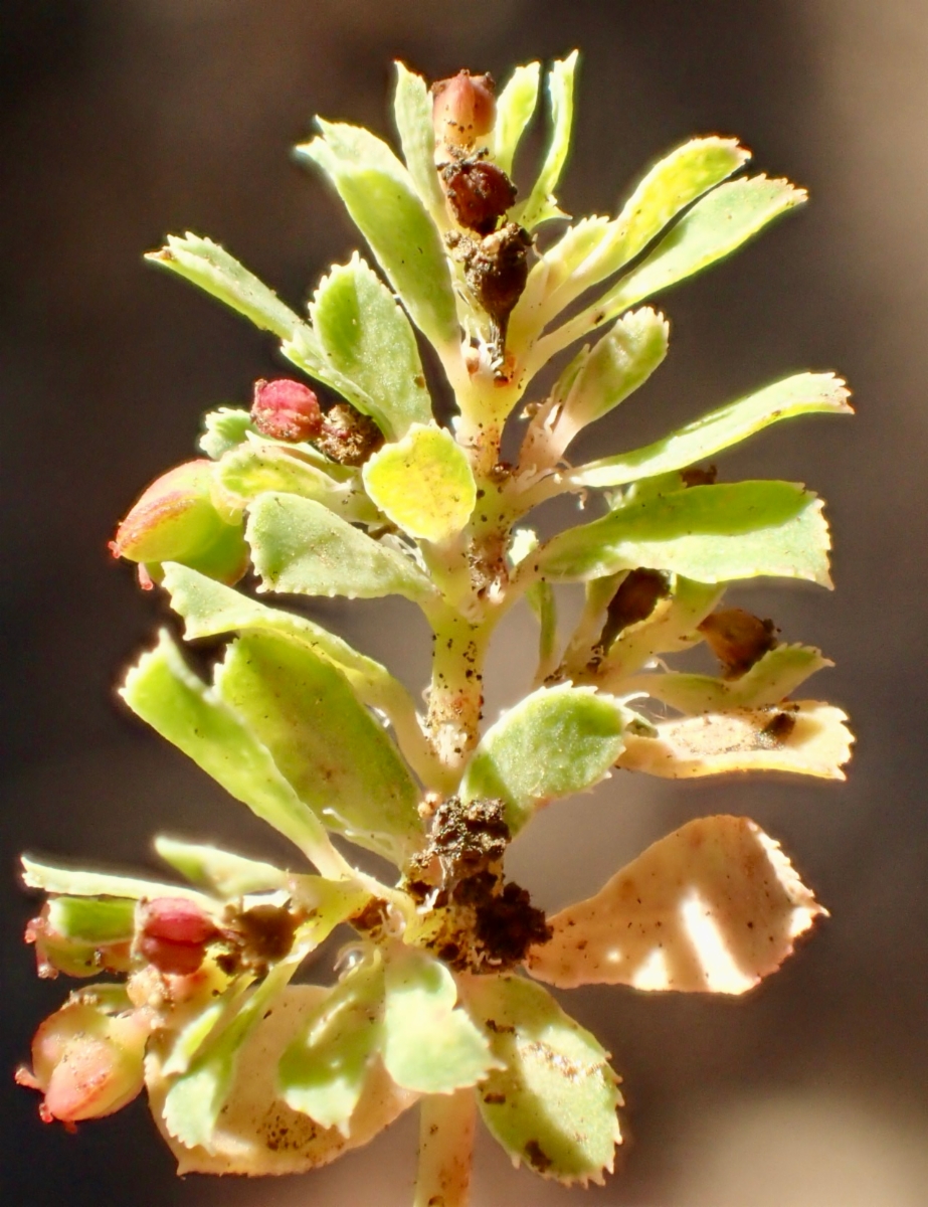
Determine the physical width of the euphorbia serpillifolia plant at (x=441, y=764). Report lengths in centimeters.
roughly 1.3 cm
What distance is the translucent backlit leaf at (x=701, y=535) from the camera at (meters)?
Depth: 0.028 m.
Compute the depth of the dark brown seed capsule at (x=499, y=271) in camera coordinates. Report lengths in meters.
The camera is 0.028 m from the dark brown seed capsule at (x=499, y=271).
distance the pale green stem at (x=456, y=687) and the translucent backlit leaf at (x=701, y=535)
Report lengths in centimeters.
~0.5 cm
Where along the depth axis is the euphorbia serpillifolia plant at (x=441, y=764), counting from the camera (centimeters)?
Approximately 2.9 cm.
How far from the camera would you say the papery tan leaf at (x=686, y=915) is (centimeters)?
The papery tan leaf at (x=686, y=915) sits about 3.0 cm away.
